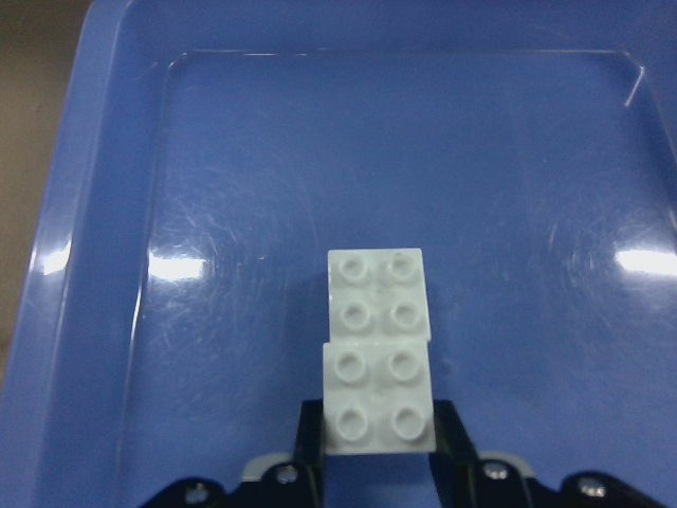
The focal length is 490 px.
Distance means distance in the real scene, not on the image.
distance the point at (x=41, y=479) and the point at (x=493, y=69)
231 millimetres
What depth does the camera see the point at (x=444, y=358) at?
174 millimetres
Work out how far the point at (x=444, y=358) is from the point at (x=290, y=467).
78 millimetres
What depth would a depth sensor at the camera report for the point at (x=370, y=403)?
147 millimetres
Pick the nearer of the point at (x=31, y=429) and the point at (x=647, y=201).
the point at (x=31, y=429)
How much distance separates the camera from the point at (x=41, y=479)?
134 millimetres
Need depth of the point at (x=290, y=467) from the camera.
115 millimetres
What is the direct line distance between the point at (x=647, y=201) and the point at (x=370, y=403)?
144 millimetres
